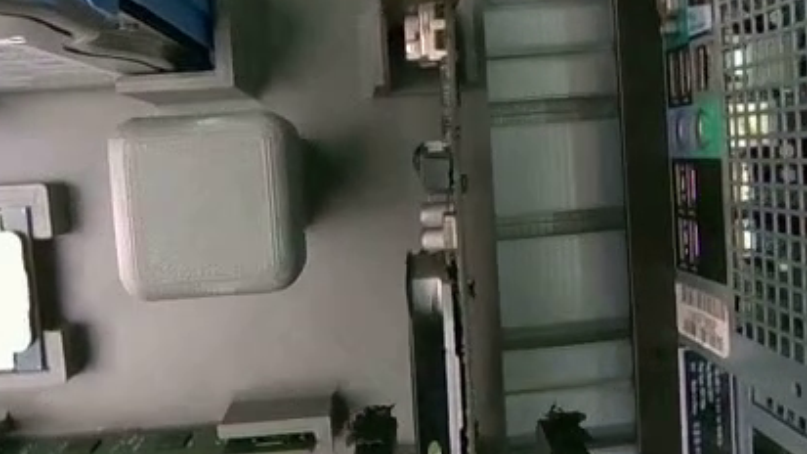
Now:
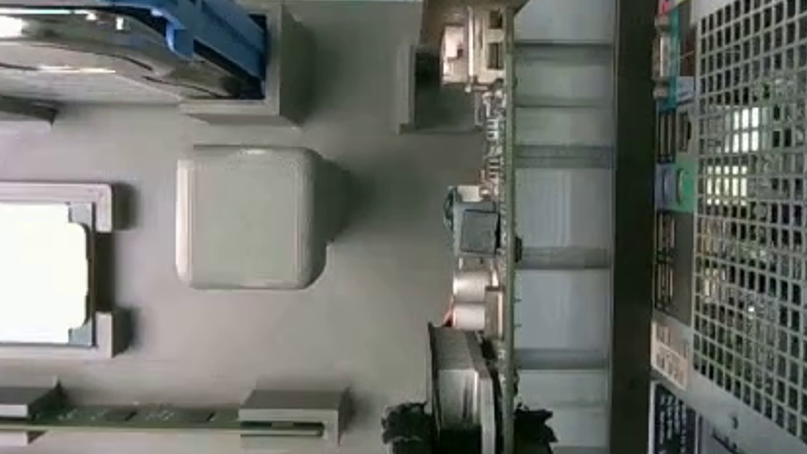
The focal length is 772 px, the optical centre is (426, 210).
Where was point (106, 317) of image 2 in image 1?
[55, 336]
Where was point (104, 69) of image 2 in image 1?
[10, 38]
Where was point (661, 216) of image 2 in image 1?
[678, 165]
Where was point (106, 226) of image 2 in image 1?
[45, 231]
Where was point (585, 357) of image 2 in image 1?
[601, 328]
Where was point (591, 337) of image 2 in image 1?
[606, 306]
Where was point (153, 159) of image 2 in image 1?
[93, 150]
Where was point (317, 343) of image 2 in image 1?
[302, 343]
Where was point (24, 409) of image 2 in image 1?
out of view
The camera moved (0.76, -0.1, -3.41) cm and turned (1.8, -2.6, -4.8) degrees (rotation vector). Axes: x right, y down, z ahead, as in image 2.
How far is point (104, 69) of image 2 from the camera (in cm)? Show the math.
In image 1: (10, 38)
Lens distortion: small
With the camera's turn undone = (10, 38) rotated by (-1.8, 2.6, 4.8) degrees = (71, 35)
Disparity in y = 35 - 69 = -34 px
Pixels from centre = 35 - 210 = -175 px
Depth = (focal length × move down - pixels from centre × move ahead) / disparity = (772 × (-0.1) - (-175) × (-3.41)) / (-34) = (-77.2 - 596.75) / (-34) = -673.95 / (-34) = 19.8 cm
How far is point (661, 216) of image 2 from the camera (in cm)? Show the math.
In image 1: (678, 165)
Lens distortion: small
With the camera's turn undone = (678, 165) rotated by (-1.8, 2.6, 4.8) degrees = (719, 212)
Disparity in x = 719 - 661 = 58 px
Pixels from centre = 719 - 426 = 293 px
Depth = (focal length × move right - pixels from centre × move ahead) / disparity = (772 × 0.76 - 293 × (-3.41)) / 58 = (586.72 - (-999.13)) / 58 = 1585.85 / 58 = 27.3 cm
